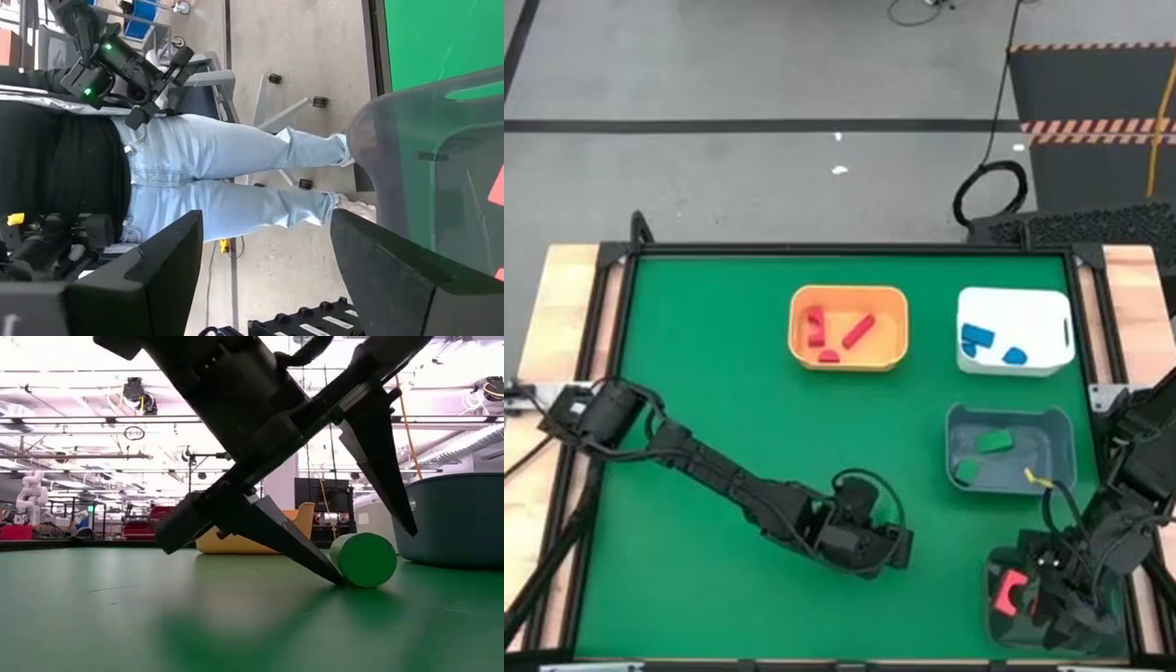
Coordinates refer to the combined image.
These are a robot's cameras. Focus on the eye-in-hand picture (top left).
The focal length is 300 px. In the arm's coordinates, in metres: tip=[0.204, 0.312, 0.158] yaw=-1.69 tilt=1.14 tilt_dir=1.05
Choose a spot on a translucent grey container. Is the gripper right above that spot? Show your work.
Translucent grey container: at (459, 159)
Going straight down, the gripper lands at: (481, 203)
Error right in the picture ≈ -0.011 m
Error up in the picture ≈ 0.026 m
Picture right, in the arm's axes = (cos(yaw), sin(yaw)) = (cos(-1.69), sin(-1.69)) = (-0.119, -0.993)
Picture up, in the arm's axes = (-sin(yaw), cos(yaw)) = (0.993, -0.119)
Move = error right × picture right + error up × picture up = -0.011 × (-0.119, -0.993) + 0.026 × (0.993, -0.119) = (0.027, 0.008) m
Goal = tip + move = (0.204, 0.312) + (0.027, 0.008) = (0.231, 0.320) m
Distance to move = √(0.027² + 0.008²) = 0.028 m
Lined up (within 0.02 m)? 0.028 ≥ 0.02, so no
